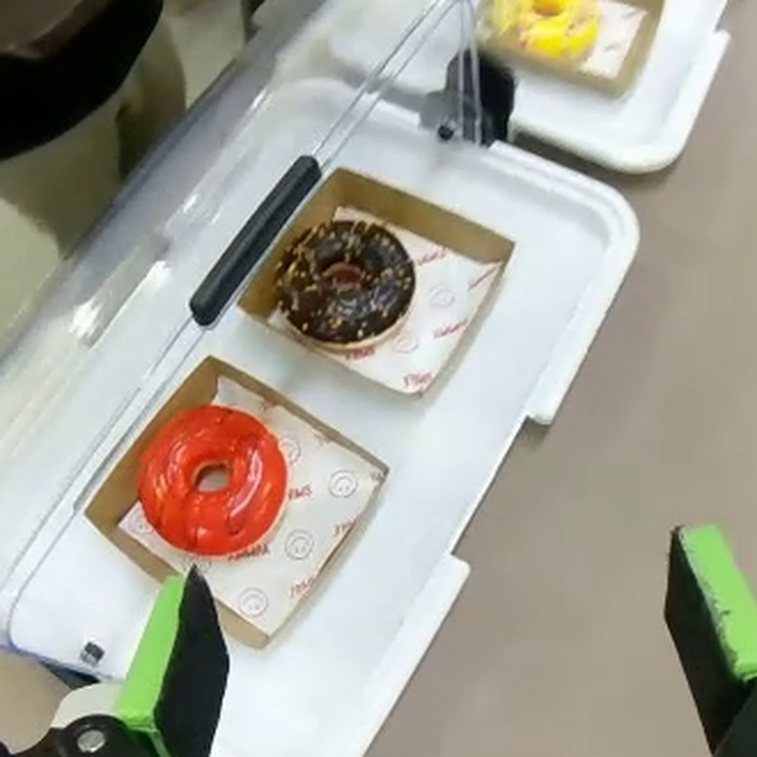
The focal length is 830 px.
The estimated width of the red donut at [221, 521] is 8.7 centimeters.
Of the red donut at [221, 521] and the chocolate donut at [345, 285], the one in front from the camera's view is the red donut.
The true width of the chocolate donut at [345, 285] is 8.8 centimeters.
